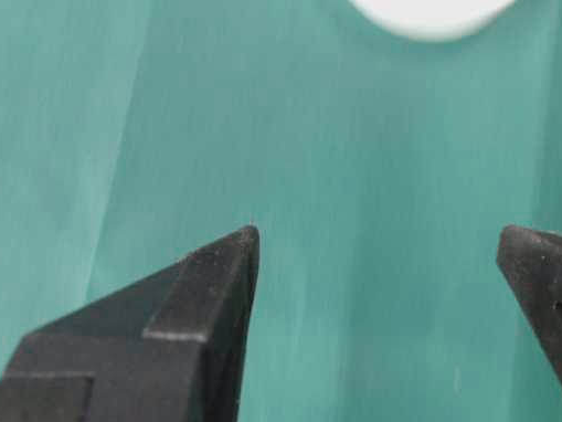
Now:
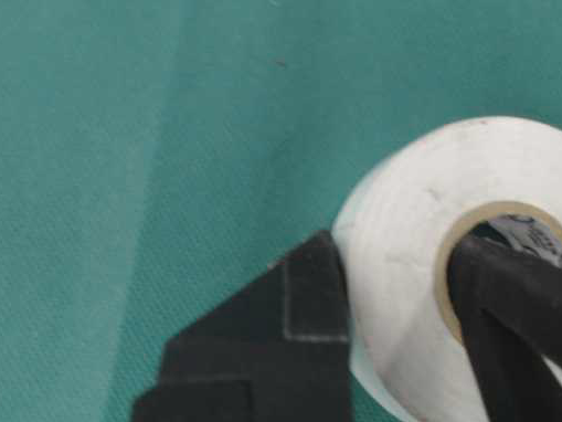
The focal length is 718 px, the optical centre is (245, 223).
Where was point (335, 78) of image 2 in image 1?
out of view
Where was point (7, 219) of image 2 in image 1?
out of view
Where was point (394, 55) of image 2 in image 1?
out of view
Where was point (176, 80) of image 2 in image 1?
out of view
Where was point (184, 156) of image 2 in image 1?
out of view
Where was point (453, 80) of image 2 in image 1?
out of view
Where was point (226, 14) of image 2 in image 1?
out of view
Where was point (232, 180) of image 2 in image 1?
out of view
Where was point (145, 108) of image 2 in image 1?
out of view
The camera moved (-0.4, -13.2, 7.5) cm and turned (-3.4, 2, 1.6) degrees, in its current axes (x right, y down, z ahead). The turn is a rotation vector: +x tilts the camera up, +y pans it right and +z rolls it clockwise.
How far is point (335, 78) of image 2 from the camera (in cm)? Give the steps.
Match in image 1: out of view, so can't triangulate
Estimated depth ≈ 18.0 cm
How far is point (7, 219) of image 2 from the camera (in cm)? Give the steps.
Match in image 1: out of view, so can't triangulate
Estimated depth ≈ 16.2 cm
